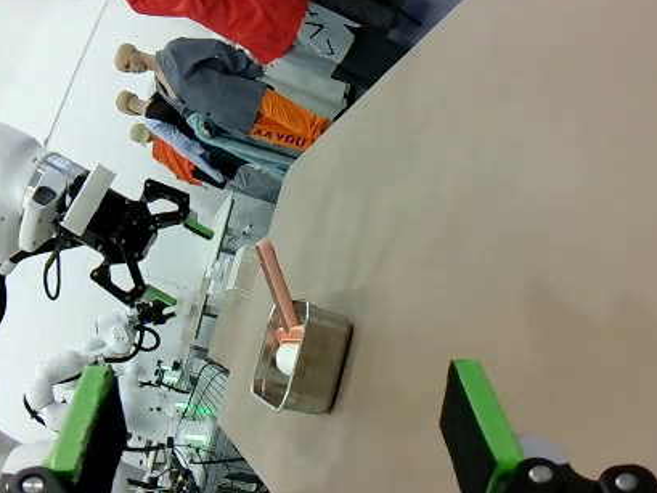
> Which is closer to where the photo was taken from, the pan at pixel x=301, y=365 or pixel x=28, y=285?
The pan at pixel x=301, y=365.
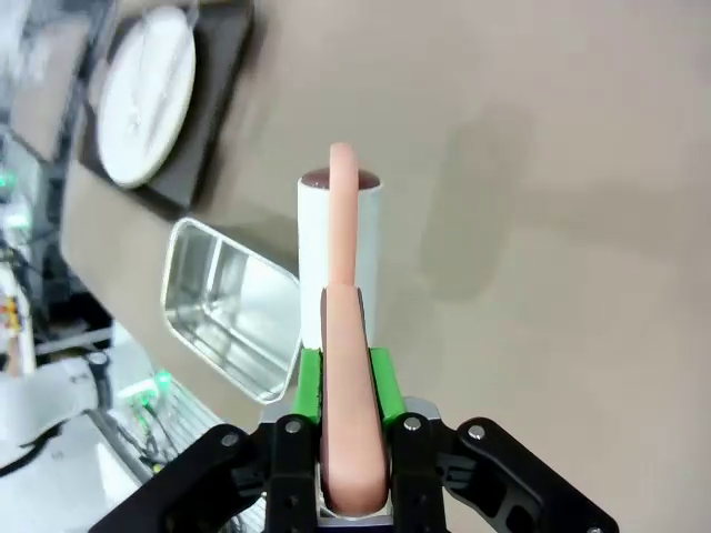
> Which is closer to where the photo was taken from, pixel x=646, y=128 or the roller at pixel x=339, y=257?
The roller at pixel x=339, y=257.
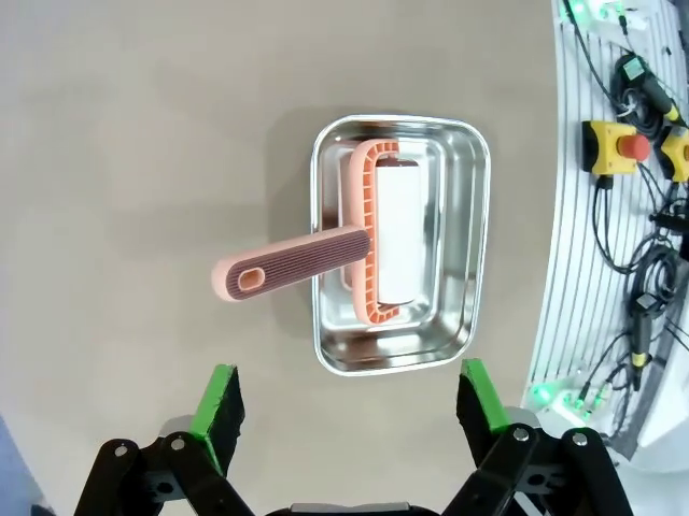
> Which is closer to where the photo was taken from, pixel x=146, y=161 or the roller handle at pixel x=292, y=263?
The roller handle at pixel x=292, y=263.
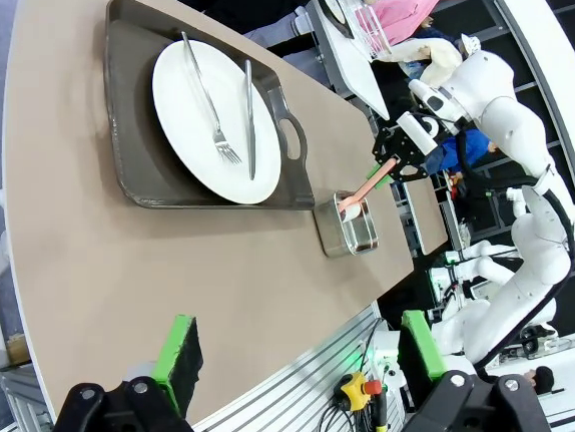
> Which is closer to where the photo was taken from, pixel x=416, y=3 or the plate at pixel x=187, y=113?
The plate at pixel x=187, y=113.
